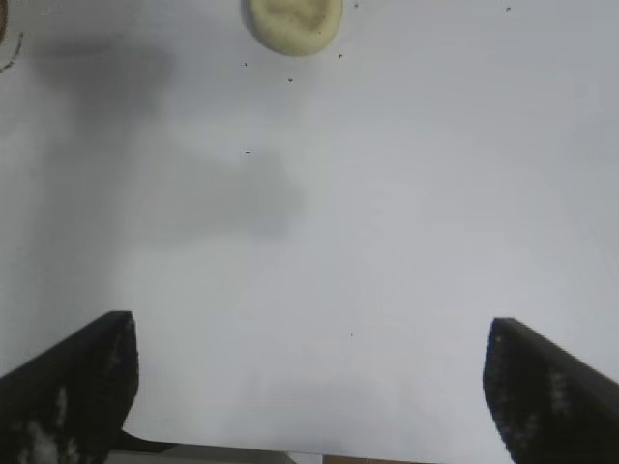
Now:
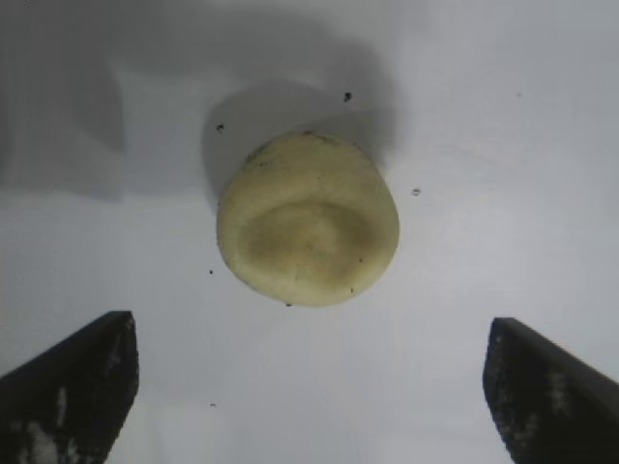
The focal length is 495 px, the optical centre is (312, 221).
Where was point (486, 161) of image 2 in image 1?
out of view
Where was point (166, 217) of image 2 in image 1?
[226, 31]
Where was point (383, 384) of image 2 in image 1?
[350, 120]
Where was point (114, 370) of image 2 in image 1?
on the gripper
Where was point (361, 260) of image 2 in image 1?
[325, 13]
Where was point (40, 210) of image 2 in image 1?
[160, 34]
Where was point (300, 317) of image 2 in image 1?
[299, 83]
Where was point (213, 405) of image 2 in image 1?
[251, 144]
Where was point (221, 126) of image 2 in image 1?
out of view
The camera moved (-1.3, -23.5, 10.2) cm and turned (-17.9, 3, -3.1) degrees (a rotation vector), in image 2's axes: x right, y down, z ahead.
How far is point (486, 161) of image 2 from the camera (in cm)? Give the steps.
In image 1: out of view, so can't triangulate
Depth by eye: about 17.6 cm
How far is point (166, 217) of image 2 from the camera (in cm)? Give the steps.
In image 1: (226, 31)
Lens distortion: small
Without the rotation = (226, 31) rotated by (17.9, -3, 3.1) degrees = (196, -189)
Shift in y = -189 - 217 = -406 px
Pixels from centre = -189 - 221 = -410 px
Depth = (focal length * move down - pixels from centre * move ahead) / shift = (495 * (-23.5) - (-410) * 10.2) / (-406) = (-11632.5 - (-4182)) / (-406) = -7450.5 / (-406) = 18.4 cm
